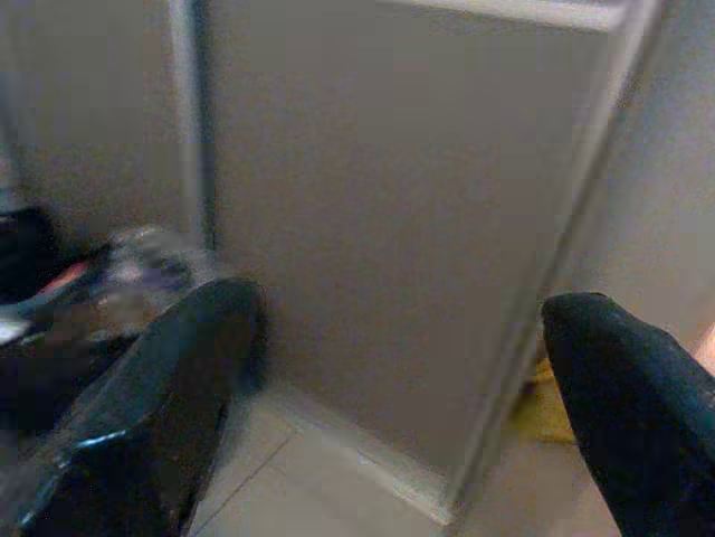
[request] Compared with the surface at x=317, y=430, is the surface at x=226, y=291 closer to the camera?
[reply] yes
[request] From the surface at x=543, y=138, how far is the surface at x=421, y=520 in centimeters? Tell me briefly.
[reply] ~69.6 centimetres
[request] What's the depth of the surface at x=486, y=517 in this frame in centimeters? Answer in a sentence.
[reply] The camera is 84.3 centimetres from the surface at x=486, y=517.
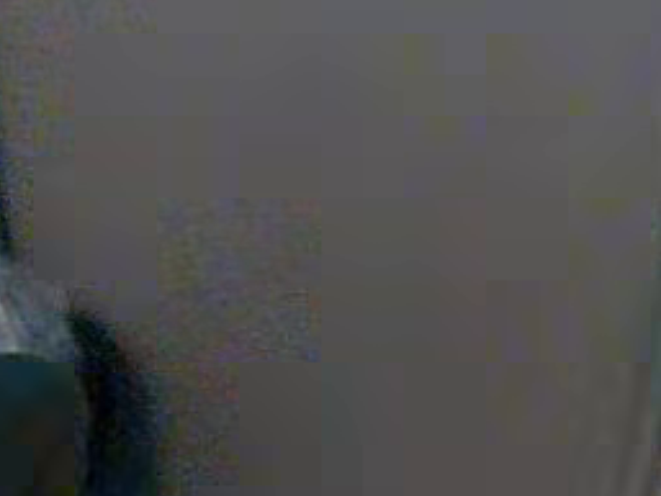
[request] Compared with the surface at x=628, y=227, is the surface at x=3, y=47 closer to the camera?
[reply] no
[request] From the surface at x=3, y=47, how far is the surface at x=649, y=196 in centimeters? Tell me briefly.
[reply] ~50.7 centimetres
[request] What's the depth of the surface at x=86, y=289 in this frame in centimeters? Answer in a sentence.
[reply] The camera is 94.4 centimetres from the surface at x=86, y=289.
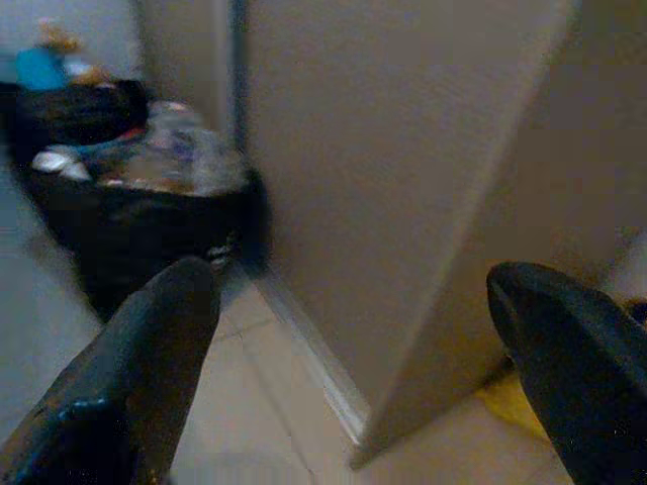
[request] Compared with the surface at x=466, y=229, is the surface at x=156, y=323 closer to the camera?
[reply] yes
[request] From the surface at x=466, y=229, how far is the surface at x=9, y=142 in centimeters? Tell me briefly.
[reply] ~102.6 centimetres
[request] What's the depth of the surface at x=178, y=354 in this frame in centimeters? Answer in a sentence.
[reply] The camera is 7.5 centimetres from the surface at x=178, y=354.
